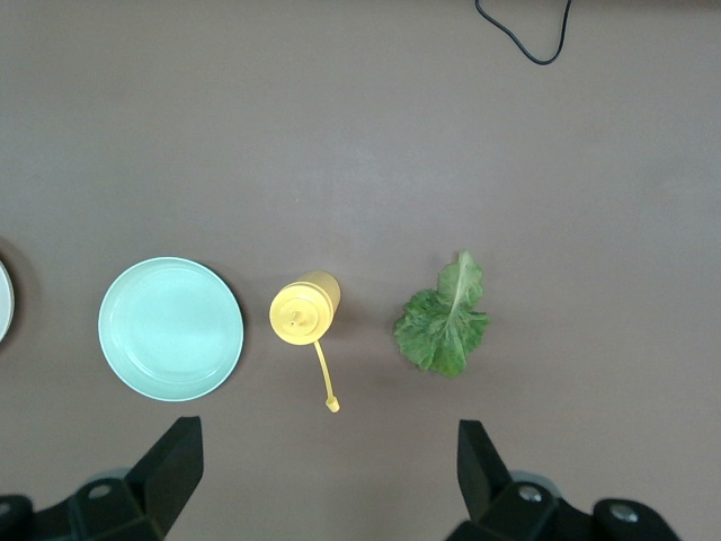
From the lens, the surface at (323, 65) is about 22.8 inches away.
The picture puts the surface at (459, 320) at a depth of 22.9 inches.
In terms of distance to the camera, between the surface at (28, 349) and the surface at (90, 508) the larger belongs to the surface at (28, 349).
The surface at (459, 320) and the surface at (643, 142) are 13.5 inches apart.
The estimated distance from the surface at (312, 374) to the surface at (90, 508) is 20.5 inches.
